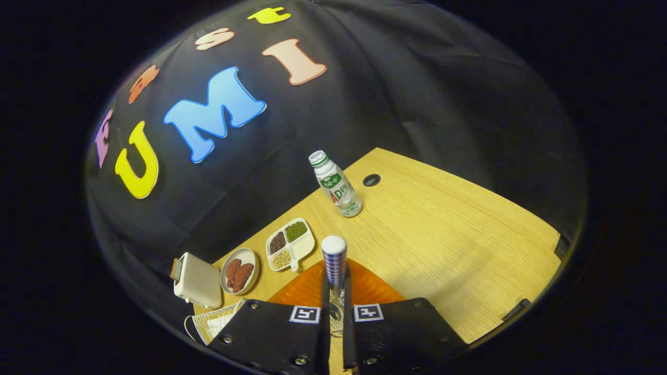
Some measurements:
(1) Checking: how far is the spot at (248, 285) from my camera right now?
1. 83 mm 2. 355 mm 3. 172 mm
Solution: 2
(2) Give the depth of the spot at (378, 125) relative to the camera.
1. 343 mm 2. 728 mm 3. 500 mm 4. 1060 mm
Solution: 2
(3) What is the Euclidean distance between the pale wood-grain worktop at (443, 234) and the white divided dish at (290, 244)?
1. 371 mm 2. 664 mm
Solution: 1
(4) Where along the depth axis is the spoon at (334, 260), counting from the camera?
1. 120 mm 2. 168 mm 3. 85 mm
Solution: 3
